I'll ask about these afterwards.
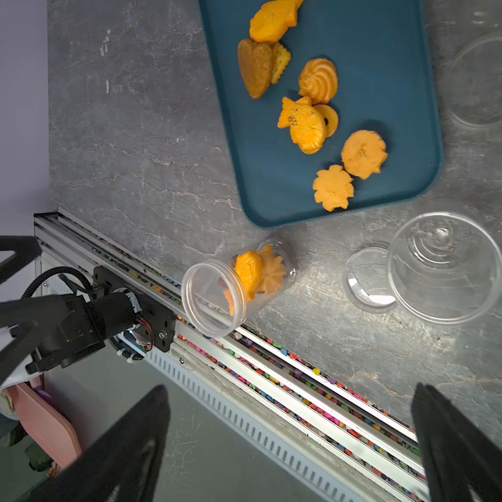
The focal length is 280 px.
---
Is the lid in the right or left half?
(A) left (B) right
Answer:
B
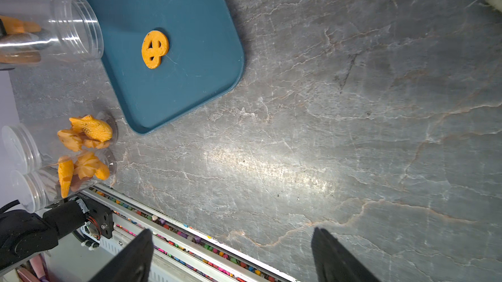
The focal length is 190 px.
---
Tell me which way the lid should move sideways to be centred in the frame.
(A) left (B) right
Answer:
B
